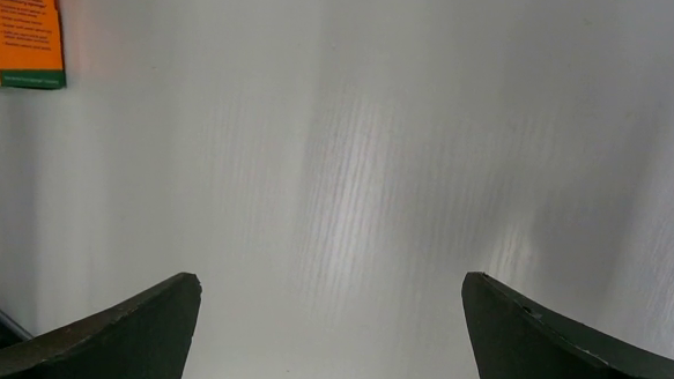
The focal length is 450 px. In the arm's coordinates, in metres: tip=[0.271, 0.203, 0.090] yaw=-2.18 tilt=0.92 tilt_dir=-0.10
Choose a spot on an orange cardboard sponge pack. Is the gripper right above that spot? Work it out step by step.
Orange cardboard sponge pack: pixel (14, 20)
Where the gripper would land: (416, 249)
Offset right in the image ≈ -0.298 m
Offset up in the image ≈ 0.144 m
Image right, in the arm's axes = (cos(yaw), sin(yaw)) = (cos(-2.18), sin(-2.18)) = (-0.572, -0.820)
Image up, in the arm's axes = (-sin(yaw), cos(yaw)) = (0.820, -0.572)
Move = offset right · image right + offset up · image up = -0.298 · (-0.572, -0.820) + 0.144 · (0.820, -0.572) = (0.289, 0.162) m
New position = tip + move = (0.271, 0.203) + (0.289, 0.162) = (0.560, 0.365) m
Distance to move = √(0.289² + 0.162²) = 0.331 m
Lined up (within 0.02 m)? 0.331 ≥ 0.02, so no
